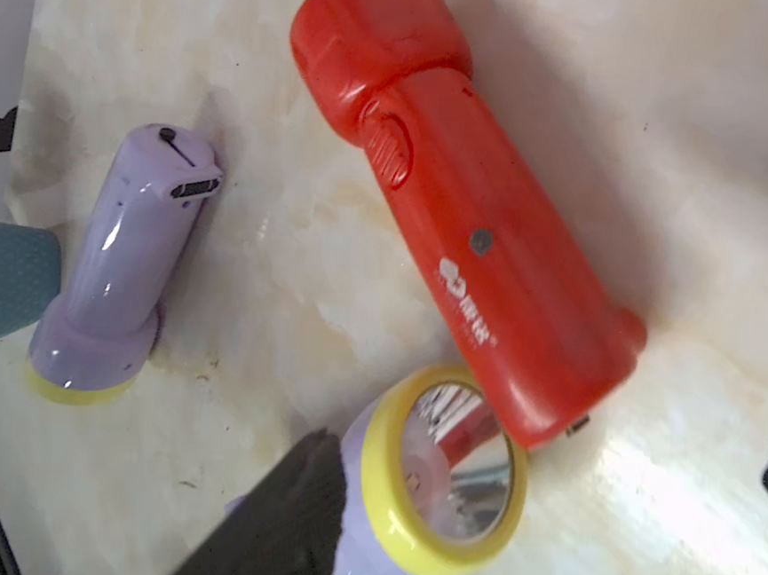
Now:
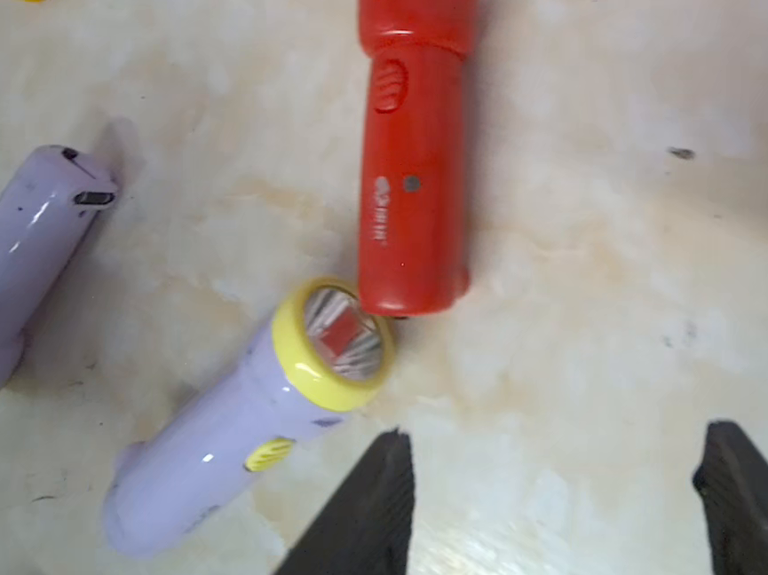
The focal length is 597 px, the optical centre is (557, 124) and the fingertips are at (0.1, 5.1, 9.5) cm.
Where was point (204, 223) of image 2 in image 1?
[307, 230]
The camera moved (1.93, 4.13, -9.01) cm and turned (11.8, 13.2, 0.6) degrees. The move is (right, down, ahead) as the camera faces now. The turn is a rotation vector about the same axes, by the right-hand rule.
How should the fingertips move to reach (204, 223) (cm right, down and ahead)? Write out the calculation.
In image 1: (307, 230)
Lens distortion: small
Corrected for the turn = (307, 230) rotated by (-11.8, -13.2, -0.6) degrees = (101, 394)
Disparity in y = 394 - 223 = 171 px
Pixels from centre = 394 - 124 = 270 px
Depth = (focal length * move down - pixels from centre * move ahead) / disparity = (597 * 4.13 - 270 * (-9.01)) / 171 = (2465.61 - (-2432.7)) / 171 = 4898.31 / 171 = 28.6 cm
Right of the camera: about -16.9 cm
Down from the camera: about 4.4 cm
From the fingertips = (right, down, depth) - fingertips = (-16.9, 4.4, 28.6) - (0.1, 5.1, 9.5) = (-17.0, -0.7, 19.1) cm
If I closed now, would that point be between the fingertips? no
